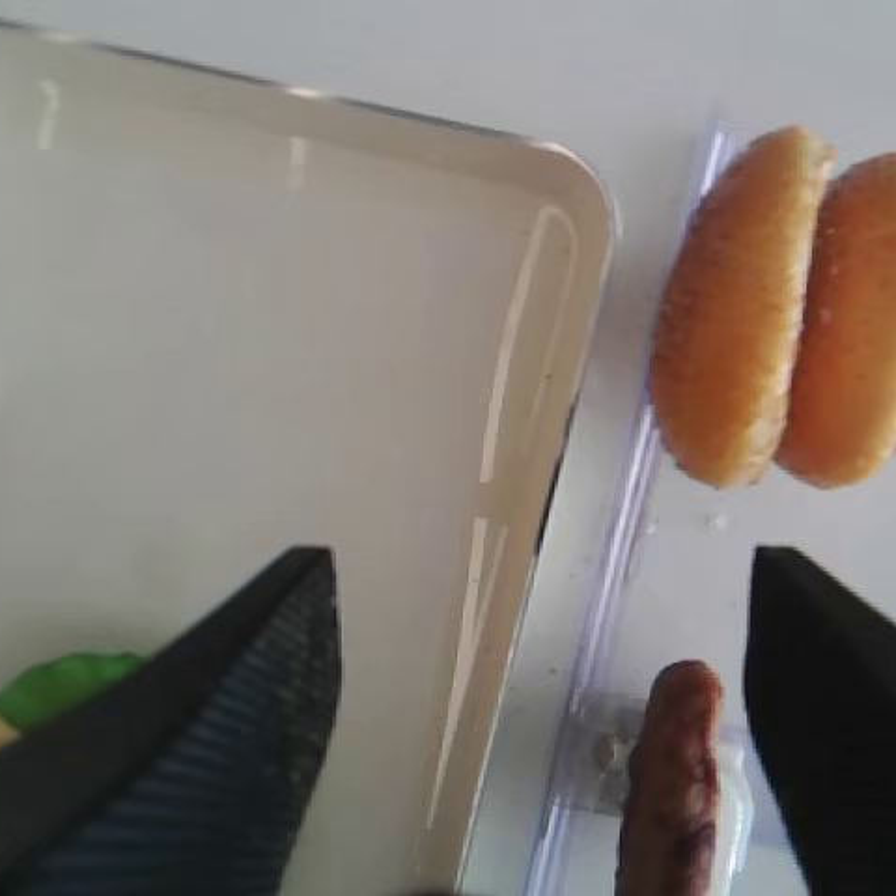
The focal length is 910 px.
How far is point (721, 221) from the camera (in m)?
0.212
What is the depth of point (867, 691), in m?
0.084
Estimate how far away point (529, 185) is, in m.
0.308
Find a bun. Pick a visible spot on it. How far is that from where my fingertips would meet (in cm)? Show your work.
Where the fingertips would meet: at (541, 606), depth ≈ 12.2 cm
Bun: at (728, 327), depth ≈ 20.3 cm
Ahead = object depth - fingertip depth = 20.3 - 12.2 = 8.1 cm
Right of the fingertips ≈ 4.1 cm
Down from the fingertips ≈ -4.6 cm
Distance = sqrt(ahead^2 + right^2 + down^2) = sqrt(8.1^2 + 4.1^2 + (-4.6)^2) = 10.2 cm
